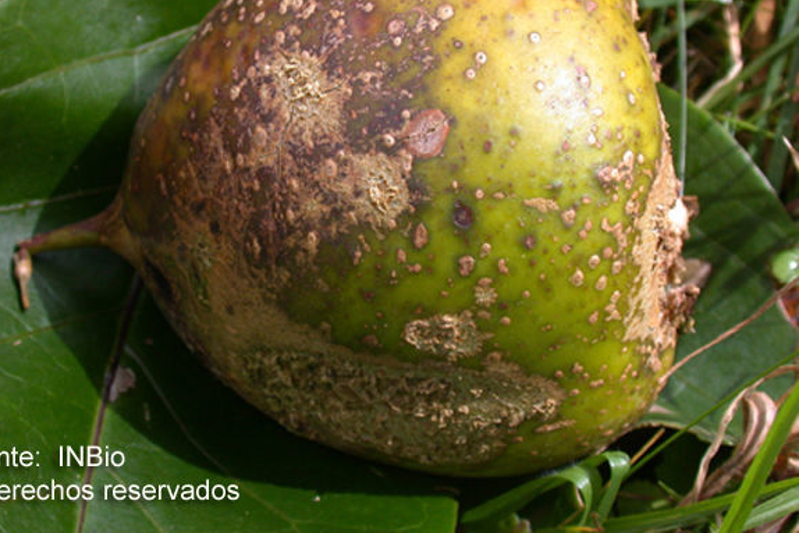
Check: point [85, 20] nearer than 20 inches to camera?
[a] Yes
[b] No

[a]

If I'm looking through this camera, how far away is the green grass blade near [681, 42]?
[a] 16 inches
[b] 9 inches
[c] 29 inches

[b]

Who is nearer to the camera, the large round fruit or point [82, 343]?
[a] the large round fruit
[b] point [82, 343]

[a]

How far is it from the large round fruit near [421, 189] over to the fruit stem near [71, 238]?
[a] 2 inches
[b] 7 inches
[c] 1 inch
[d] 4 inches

[a]

